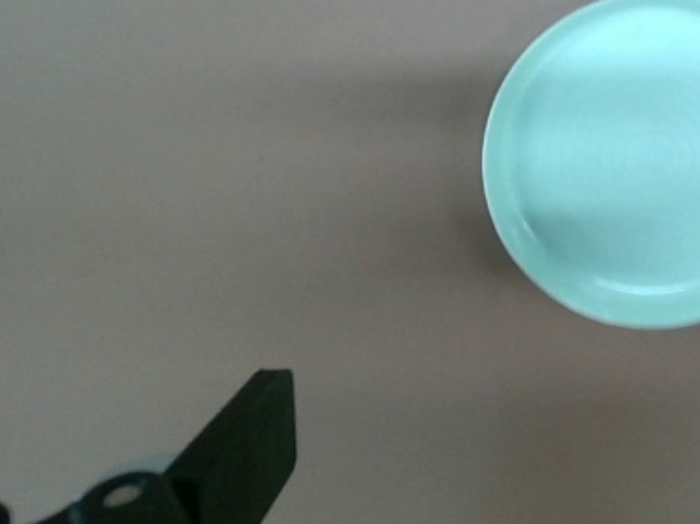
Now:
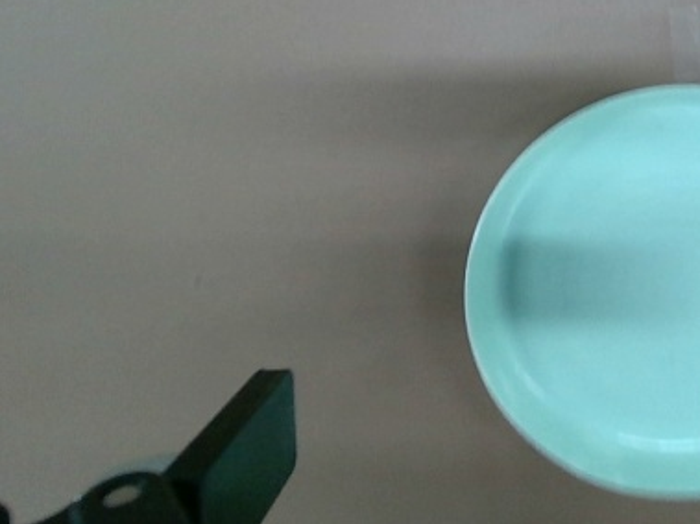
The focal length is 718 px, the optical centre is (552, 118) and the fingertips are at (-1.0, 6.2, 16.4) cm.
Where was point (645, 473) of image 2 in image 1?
[628, 310]
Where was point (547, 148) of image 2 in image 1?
[546, 45]
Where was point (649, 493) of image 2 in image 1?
[631, 324]
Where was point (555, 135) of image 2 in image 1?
[551, 35]
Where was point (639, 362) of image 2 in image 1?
[623, 224]
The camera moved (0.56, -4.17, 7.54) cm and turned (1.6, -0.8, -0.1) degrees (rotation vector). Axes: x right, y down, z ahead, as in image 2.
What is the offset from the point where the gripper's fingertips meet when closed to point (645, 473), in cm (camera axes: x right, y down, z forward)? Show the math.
In image 1: (628, 310)
Lens distortion: small
Without the rotation = (628, 310) rotated by (-1.6, 0.8, 0.1) degrees = (638, 332)
Disparity in y = 332 - 473 = -141 px
Pixels from centre = 332 - 118 = 214 px
Depth = (focal length · move down - pixels from centre · move ahead) / disparity = (718 · (-4.17) - 214 · 7.54) / (-141) = (-2994.06 - 1613.56) / (-141) = -4607.62 / (-141) = 32.7 cm
Right of the camera ≈ 4.3 cm
Down from the camera ≈ 16.4 cm
From the fingertips = (right, down, depth) - fingertips = (4.3, 16.4, 32.7) - (-1.0, 6.2, 16.4) = (5.3, 10.2, 16.3) cm
Would the fingertips close on that exact spot? no
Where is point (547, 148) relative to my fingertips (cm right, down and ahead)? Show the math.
In image 1: (546, 45)
Lens distortion: small
Without the rotation = (546, 45) rotated by (-1.6, 0.8, 0.1) degrees = (556, 65)
Disparity in y = 65 - 148 = -83 px
Pixels from centre = 65 - 118 = -53 px
Depth = (focal length · move down - pixels from centre · move ahead) / disparity = (718 · (-4.17) - (-53) · 7.54) / (-83) = (-2994.06 - (-399.62)) / (-83) = -2594.44 / (-83) = 31.3 cm
Right of the camera = (x - centre x) · depth / focal length = (547 - 552) · 31.3 / 718 = -0.2 cm
Down from the camera = (y - centre y) · depth / focal length = (148 - 118) · 31.3 / 718 = 1.3 cm
From the fingertips = (right, down, depth) - fingertips = (-0.2, 1.3, 31.3) - (-1.0, 6.2, 16.4) = (0.8, -4.9, 14.9) cm
Would the fingertips close on that exact spot? no
